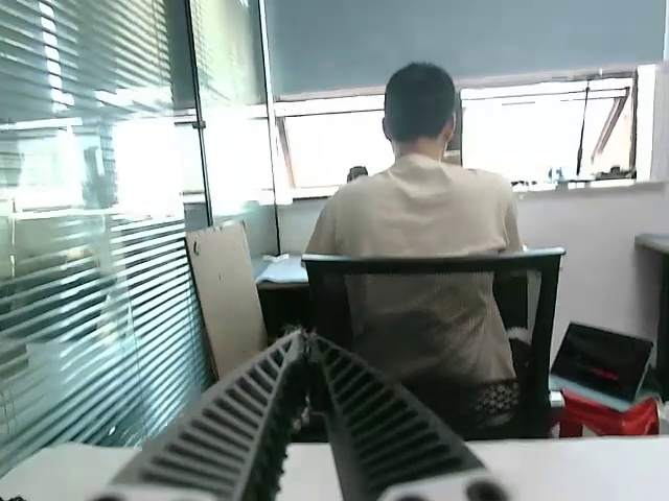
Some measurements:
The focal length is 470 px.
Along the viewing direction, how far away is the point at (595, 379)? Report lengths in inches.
53.5 inches

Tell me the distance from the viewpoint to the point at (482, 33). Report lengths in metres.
2.000 metres

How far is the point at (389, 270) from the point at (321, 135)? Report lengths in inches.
57.3 inches

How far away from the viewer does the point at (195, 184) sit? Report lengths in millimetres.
1273 millimetres

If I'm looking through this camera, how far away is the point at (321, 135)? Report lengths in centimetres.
219.6 centimetres

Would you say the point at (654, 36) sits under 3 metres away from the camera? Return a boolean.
true

